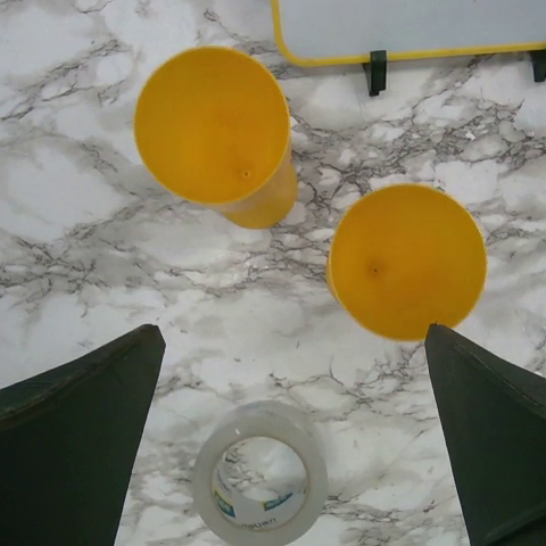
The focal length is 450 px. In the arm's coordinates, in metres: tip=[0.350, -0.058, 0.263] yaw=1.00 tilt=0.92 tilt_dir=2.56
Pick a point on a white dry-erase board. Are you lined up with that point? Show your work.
White dry-erase board: pixel (316, 31)
Spot straight below the gripper: (303, 312)
Offset right in the image ≈ 0.012 m
Offset up in the image ≈ 0.225 m
Image right, in the arm's axes = (cos(yaw), sin(yaw)) = (cos(1.00), sin(1.00)) = (0.540, 0.841)
Image up, in the arm's axes = (-sin(yaw), cos(yaw)) = (-0.841, 0.540)
Move = offset right × image right + offset up × image up = 0.012 × (0.540, 0.841) + 0.225 × (-0.841, 0.540) = (-0.183, 0.132) m
New position = tip + move = (0.350, -0.058) + (-0.183, 0.132) = (0.167, 0.074) m
Distance to move = √((-0.183)² + 0.132²) = 0.226 m
Lined up (within 0.02 m)? 0.226 ≥ 0.02, so no
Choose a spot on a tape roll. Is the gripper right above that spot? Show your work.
Tape roll: pixel (243, 520)
Spot straight below the gripper: (303, 312)
Offset right in the image ≈ -0.048 m
Offset up in the image ≈ -0.170 m
Image right, in the arm's axes = (cos(yaw), sin(yaw)) = (cos(1.00), sin(1.00)) = (0.540, 0.841)
Image up, in the arm's axes = (-sin(yaw), cos(yaw)) = (-0.841, 0.540)
Move = offset right × image right + offset up × image up = -0.048 × (0.540, 0.841) + (-0.170) × (-0.841, 0.540) = (0.117, -0.132) m
New position = tip + move = (0.350, -0.058) + (0.117, -0.132) = (0.467, -0.190) m
Distance to move = √(0.117² + (-0.132)²) = 0.176 m
Lined up (within 0.02 m)? 0.176 ≥ 0.02, so no
